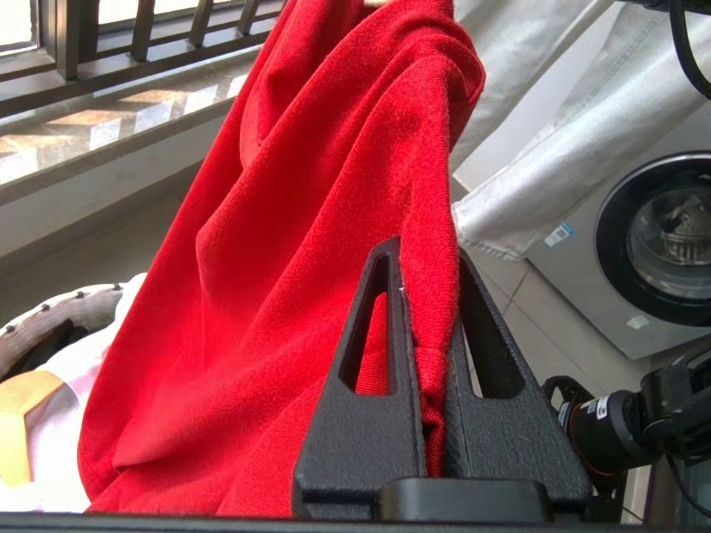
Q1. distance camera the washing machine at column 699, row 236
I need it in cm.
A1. approximately 135.6cm

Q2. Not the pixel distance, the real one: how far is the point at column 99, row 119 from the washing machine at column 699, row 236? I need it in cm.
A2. approximately 153.6cm

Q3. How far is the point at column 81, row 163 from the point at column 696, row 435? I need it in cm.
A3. approximately 89.7cm

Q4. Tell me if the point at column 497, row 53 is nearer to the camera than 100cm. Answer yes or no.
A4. yes

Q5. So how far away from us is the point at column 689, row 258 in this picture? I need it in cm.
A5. approximately 136.6cm

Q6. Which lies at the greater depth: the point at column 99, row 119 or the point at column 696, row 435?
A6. the point at column 99, row 119

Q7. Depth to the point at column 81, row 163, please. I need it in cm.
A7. approximately 77.6cm

